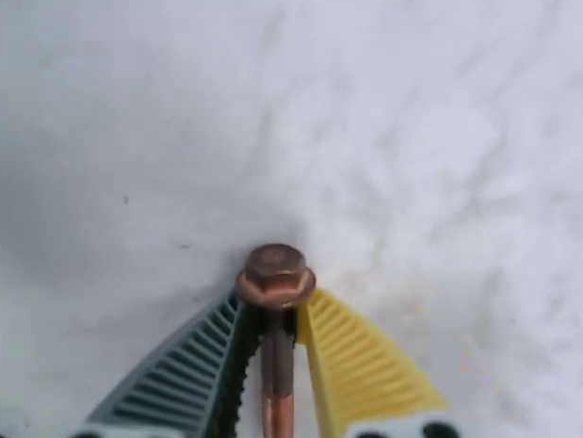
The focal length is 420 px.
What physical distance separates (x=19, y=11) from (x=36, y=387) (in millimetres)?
111

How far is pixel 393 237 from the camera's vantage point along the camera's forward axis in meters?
0.12

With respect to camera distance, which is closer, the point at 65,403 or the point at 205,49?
the point at 205,49

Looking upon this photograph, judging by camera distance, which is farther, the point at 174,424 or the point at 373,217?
the point at 373,217

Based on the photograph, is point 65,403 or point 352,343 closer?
point 352,343

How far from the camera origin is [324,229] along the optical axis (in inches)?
4.55

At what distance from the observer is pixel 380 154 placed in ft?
0.35

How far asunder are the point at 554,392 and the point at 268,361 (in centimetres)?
9.3

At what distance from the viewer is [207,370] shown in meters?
0.09

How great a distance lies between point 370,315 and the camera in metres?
0.13

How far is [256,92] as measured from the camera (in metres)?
0.10

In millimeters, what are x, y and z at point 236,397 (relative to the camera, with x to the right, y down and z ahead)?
(-12, 40, 96)

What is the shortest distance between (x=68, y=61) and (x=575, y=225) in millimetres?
135

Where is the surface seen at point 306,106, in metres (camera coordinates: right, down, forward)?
(0.004, -0.027, 0.101)

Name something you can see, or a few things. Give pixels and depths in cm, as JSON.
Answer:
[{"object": "copper bolt", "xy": [275, 278], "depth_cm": 10.7}]

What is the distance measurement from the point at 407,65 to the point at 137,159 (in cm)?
7.0

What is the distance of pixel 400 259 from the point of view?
4.67 inches

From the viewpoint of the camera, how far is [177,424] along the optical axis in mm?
80
